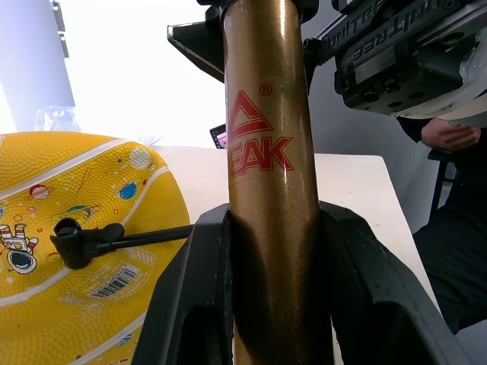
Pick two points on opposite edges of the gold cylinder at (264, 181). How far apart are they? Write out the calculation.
Physical size ~ 2.5 cm
Endpoints: (229, 183), (315, 180)
Size in the image = sqrt((315 - 229)**2 + (183 - 180)**2) = 86 px
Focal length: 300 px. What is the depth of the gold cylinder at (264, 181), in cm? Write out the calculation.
Distance = focal length * physical size / size in the image = 300 * 2.5 / 86 = 8.7 cm
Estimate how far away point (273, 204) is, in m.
0.080
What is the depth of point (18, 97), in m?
0.729
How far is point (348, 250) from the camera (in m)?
0.065
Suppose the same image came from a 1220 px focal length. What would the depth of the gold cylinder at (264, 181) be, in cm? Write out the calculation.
Distance = focal length * physical size / size in the image = 1220 * 2.5 / 86 = 35.5 cm
